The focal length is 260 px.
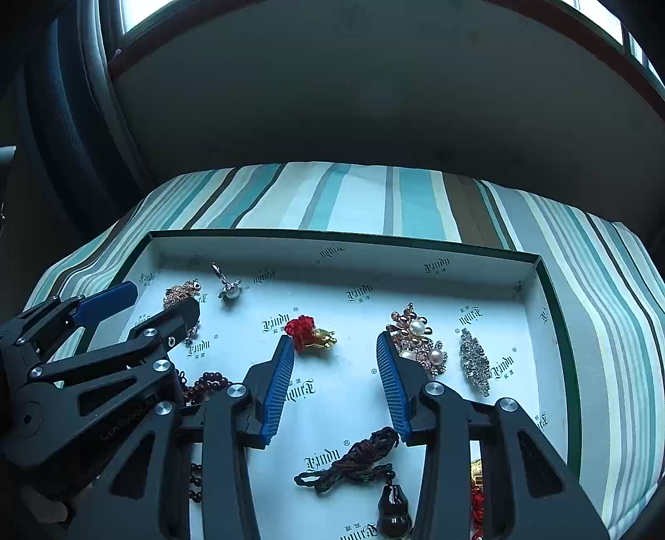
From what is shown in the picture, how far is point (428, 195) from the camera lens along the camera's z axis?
0.875 feet

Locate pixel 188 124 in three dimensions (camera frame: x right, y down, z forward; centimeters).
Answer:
(-38.9, -41.0, 50.2)

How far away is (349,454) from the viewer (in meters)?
0.100

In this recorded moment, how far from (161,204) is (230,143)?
313mm

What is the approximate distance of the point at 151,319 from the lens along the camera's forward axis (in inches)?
3.89

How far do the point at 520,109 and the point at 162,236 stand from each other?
2.151ft

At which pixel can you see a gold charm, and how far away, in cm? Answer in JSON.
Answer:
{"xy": [317, 334], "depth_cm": 14.6}

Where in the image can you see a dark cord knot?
(353,461)

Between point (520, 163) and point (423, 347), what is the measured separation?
58.7cm

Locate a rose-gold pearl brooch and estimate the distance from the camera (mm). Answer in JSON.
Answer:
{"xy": [420, 341], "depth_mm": 130}

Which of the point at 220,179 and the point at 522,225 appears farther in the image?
the point at 220,179

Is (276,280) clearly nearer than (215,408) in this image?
No

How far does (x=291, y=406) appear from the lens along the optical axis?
12.8 cm

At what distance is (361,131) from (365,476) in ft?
1.880

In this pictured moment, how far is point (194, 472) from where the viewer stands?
9.6 cm

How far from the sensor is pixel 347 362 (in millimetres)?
142

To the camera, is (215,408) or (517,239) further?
(517,239)

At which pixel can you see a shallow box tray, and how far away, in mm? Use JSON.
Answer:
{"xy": [333, 238], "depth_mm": 165}

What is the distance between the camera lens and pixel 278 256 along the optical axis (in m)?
0.182

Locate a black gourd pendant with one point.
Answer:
[393, 511]

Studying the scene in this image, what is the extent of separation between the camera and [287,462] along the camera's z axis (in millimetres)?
107

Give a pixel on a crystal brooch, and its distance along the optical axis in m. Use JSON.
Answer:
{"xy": [476, 362], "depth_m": 0.124}

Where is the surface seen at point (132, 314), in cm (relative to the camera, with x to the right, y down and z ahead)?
(-18.3, 3.2, 17.5)
